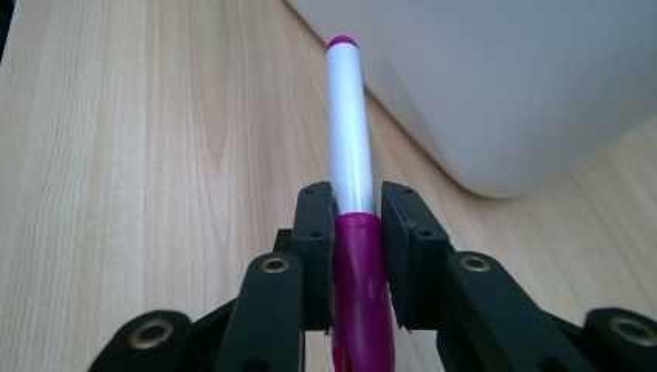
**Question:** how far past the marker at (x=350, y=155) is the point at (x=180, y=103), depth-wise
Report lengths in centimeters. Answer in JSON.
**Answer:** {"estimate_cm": 8.1}

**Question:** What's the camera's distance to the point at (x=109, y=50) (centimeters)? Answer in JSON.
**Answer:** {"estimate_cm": 21.7}

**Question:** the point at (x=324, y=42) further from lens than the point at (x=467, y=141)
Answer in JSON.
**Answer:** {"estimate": true}

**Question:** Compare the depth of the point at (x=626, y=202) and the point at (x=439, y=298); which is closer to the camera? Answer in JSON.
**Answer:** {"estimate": "point at (x=439, y=298)"}

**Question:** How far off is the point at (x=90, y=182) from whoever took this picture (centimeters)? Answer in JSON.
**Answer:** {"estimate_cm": 17.7}

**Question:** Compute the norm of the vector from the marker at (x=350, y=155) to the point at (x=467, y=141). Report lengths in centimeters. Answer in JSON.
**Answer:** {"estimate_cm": 7.5}

